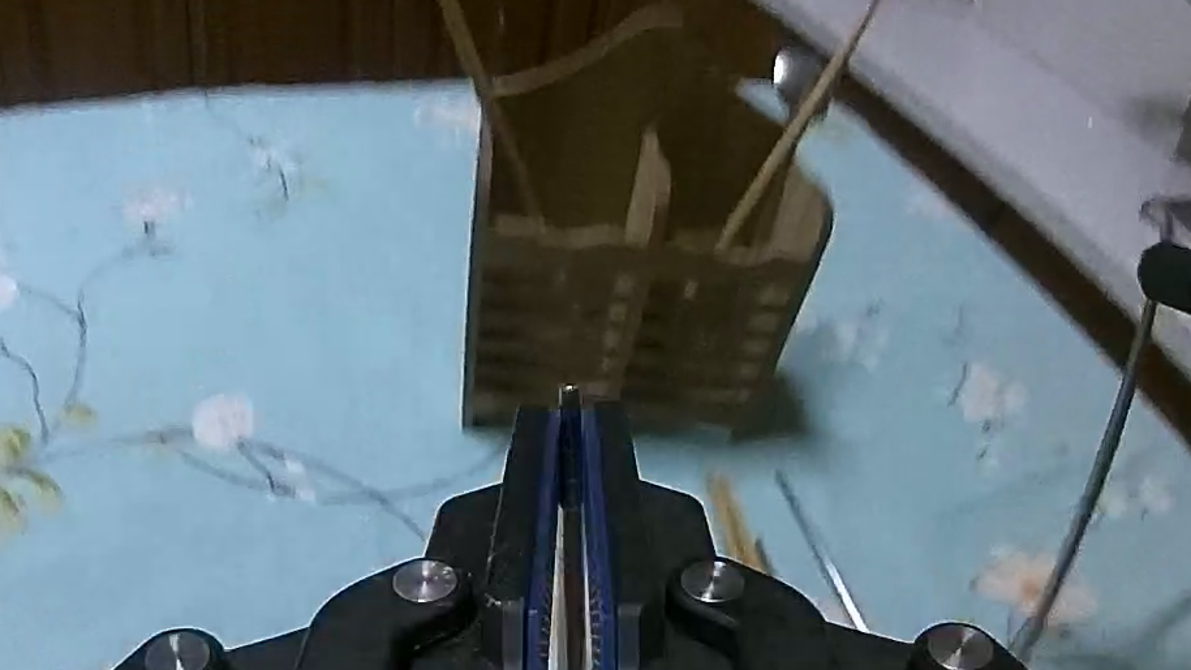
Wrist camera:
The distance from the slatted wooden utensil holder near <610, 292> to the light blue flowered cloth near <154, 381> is 8.9 inches.
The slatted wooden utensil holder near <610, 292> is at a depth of 12.9 inches.
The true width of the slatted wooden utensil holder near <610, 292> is 5.7 inches.
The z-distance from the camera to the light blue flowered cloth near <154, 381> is 13.9 inches.
